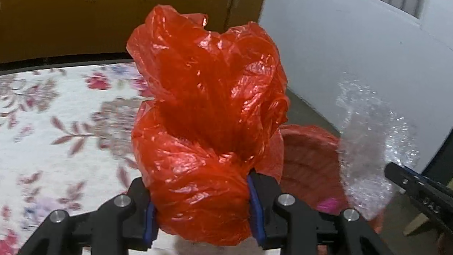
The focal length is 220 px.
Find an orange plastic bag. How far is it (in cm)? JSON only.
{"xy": [217, 111], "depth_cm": 9.7}
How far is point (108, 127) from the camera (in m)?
0.334
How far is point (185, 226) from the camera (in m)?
0.083
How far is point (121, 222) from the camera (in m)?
0.066
